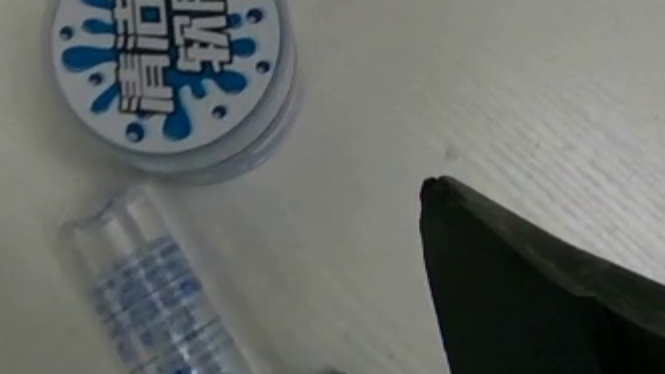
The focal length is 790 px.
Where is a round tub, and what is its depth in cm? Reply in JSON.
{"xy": [168, 51], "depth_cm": 19.6}
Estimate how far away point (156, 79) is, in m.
0.195
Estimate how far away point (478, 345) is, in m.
0.118
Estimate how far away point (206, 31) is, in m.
0.195
